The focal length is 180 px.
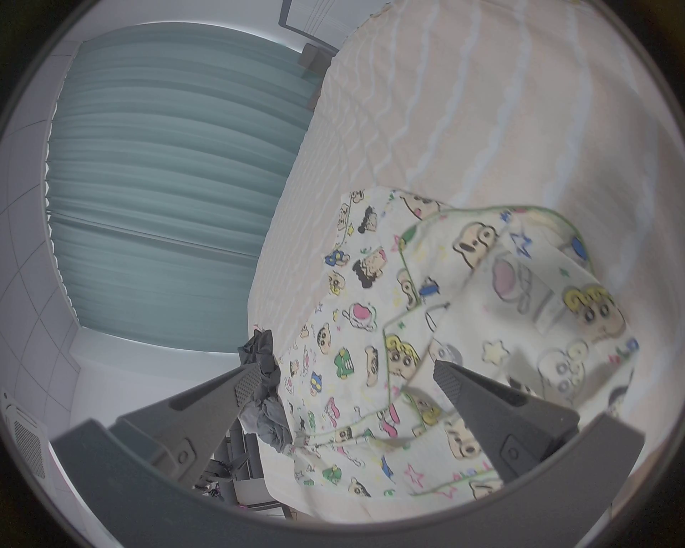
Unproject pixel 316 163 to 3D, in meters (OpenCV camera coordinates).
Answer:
(-0.090, -0.391, 0.598)

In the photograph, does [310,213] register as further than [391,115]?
Yes

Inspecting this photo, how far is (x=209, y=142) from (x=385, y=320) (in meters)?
1.602

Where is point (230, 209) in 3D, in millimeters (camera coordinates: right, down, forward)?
(-908, -521, 1324)

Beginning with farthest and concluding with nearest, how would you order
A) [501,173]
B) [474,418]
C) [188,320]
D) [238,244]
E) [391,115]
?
[188,320], [238,244], [391,115], [501,173], [474,418]

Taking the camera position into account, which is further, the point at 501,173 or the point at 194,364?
the point at 194,364

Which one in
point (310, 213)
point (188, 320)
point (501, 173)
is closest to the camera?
point (501, 173)

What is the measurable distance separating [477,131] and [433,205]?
10.5cm

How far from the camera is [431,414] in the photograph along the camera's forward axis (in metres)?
0.140

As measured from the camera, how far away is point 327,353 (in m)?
0.311

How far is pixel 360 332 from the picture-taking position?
256mm

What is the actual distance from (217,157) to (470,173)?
1.575 m

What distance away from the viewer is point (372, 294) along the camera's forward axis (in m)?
0.253

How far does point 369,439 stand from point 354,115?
2.097 ft

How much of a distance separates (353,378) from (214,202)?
1600mm

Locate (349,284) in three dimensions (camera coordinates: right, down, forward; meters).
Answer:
(0.011, 0.017, 0.287)

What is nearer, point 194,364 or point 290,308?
point 290,308

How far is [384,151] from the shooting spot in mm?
270

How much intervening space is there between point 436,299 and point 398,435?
0.156 m

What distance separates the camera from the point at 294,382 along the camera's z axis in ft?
1.400

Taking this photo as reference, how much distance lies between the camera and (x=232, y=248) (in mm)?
1507

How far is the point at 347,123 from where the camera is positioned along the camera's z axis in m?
0.411

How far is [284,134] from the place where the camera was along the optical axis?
1.154 meters
